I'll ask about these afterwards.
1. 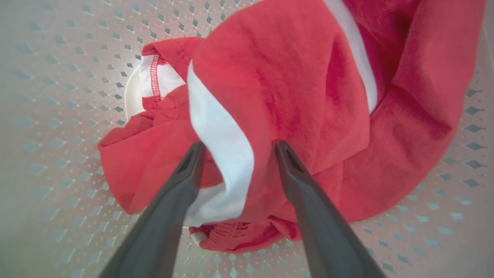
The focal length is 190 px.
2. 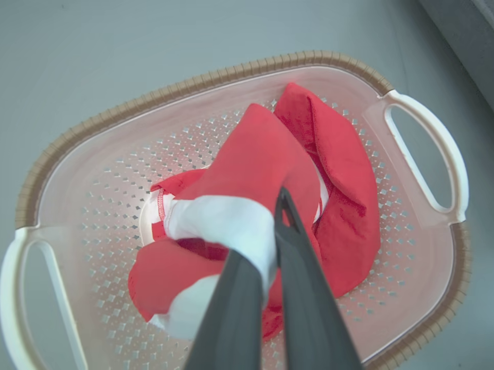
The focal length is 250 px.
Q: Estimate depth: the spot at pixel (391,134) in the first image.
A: about 13.0 cm
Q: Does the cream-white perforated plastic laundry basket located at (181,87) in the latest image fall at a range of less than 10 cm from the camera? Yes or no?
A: no
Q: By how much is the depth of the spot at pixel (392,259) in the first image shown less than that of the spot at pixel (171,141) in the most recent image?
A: 12.6 cm
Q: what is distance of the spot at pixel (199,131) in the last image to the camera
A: about 25.4 cm
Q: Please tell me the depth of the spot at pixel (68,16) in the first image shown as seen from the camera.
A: about 10.1 cm
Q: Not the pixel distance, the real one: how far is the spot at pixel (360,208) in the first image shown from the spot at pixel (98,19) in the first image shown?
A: about 23.5 cm
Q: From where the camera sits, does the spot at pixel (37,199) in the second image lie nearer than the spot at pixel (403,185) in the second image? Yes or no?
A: yes
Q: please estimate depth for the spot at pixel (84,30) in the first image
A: about 11.3 cm
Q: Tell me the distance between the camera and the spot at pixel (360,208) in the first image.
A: about 15.4 cm
